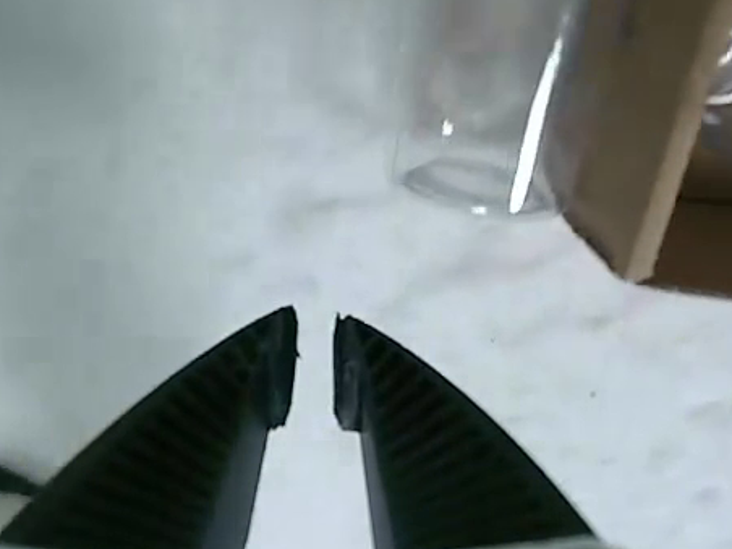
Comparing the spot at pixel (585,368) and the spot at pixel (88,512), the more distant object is the spot at pixel (585,368).
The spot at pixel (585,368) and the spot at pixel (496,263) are 4.2 centimeters apart.
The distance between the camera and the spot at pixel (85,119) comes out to 17.6 centimeters.
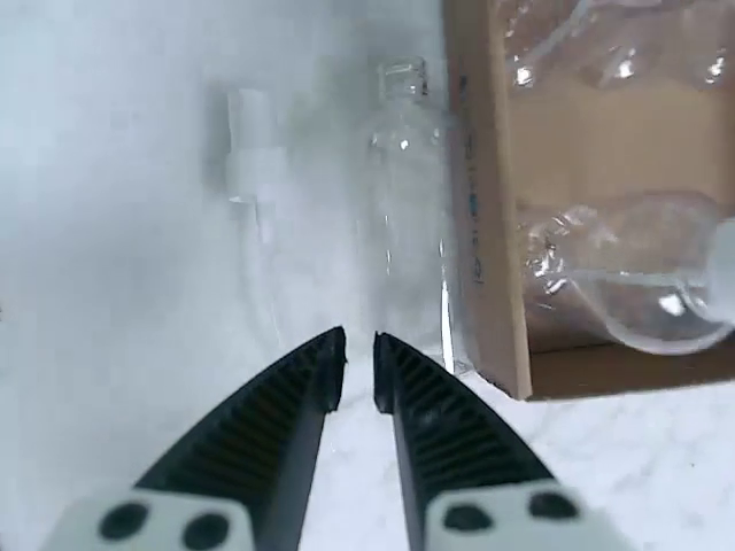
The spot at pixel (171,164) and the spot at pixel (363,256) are 8.3 centimeters apart.
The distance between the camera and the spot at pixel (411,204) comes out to 21.5 centimeters.
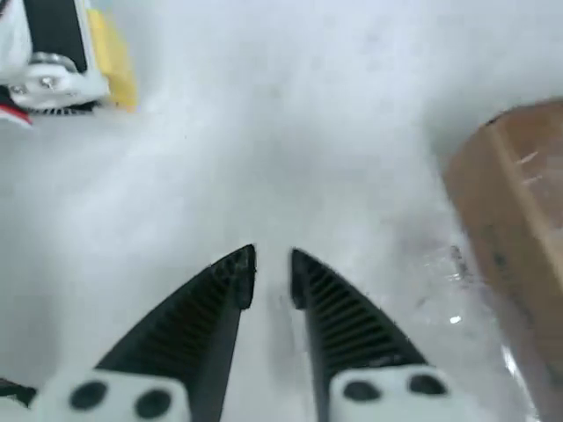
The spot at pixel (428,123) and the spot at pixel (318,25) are 8.7 centimeters apart.
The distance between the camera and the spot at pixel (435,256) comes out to 18.5 centimeters.
